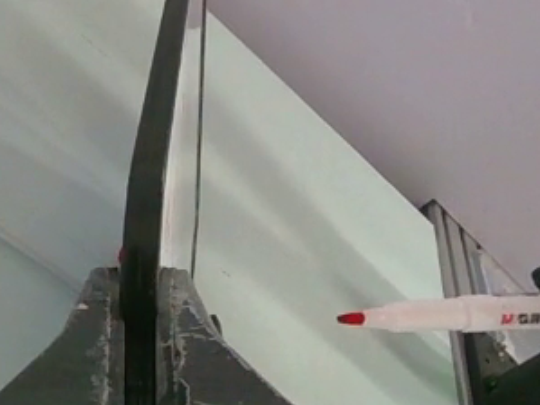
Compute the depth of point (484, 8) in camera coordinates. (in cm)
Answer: Approximately 80.3 centimetres.
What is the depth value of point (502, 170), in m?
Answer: It's about 0.887 metres away.
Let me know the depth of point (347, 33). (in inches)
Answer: The depth is 32.6 inches.
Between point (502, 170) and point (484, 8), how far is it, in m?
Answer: Estimated: 0.183 metres.
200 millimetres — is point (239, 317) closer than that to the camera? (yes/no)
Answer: no
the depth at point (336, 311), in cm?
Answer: Its depth is about 56.9 centimetres.
